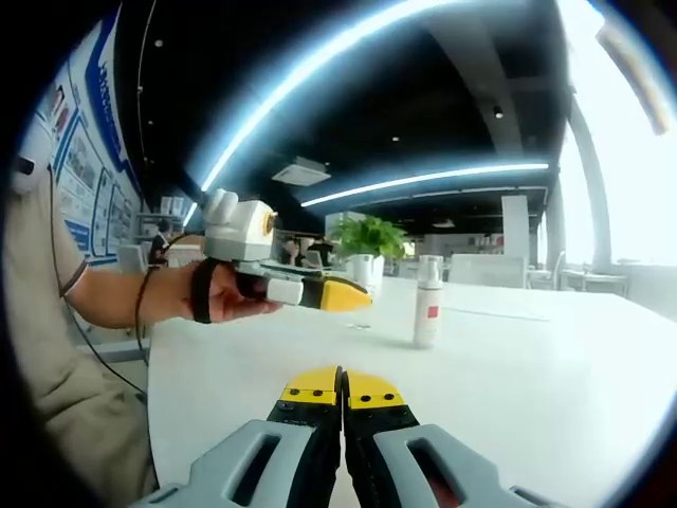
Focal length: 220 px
Which is more close to camera, point 331,158 or point 267,358?
Point 267,358

point 334,139 further from lens than point 478,230
Reply YES or NO.
NO

Please determine how far apart point 372,247 and point 194,302 are.
0.82 m

I need to know which is nearer the camera, point 520,237 or point 372,247.
Point 372,247

